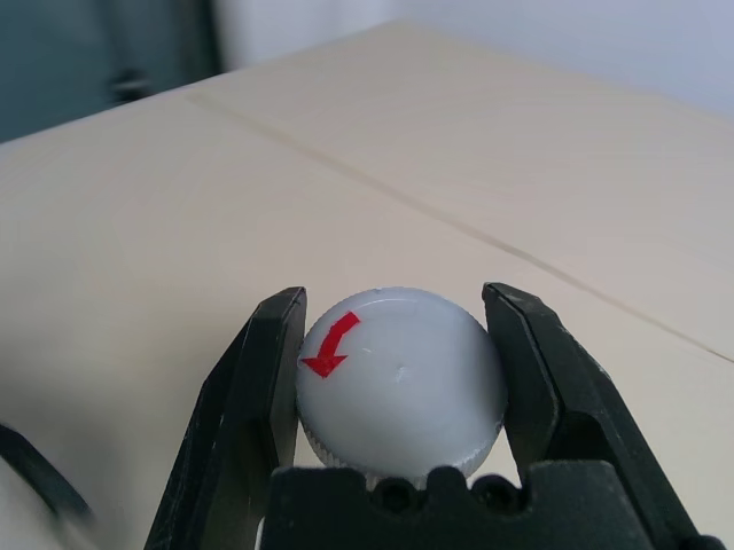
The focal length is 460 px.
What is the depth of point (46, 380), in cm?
34.5
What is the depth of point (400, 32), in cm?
111.5
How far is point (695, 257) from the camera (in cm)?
47.9
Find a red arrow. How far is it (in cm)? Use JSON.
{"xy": [327, 360], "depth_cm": 10.5}
